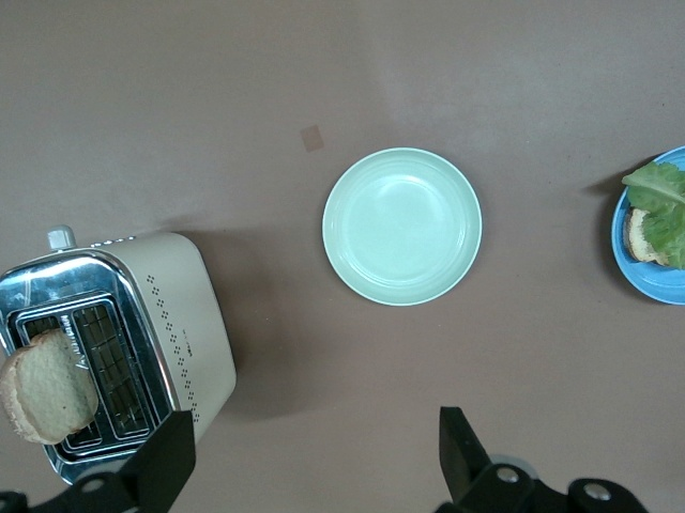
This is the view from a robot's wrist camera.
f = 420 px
Prompt: If only the right half of the picture were blacked out, would the toaster be mostly blacked out too?
Response: no

Prompt: Which half of the photo could you skip when looking for the toaster, left or right?
Response: right

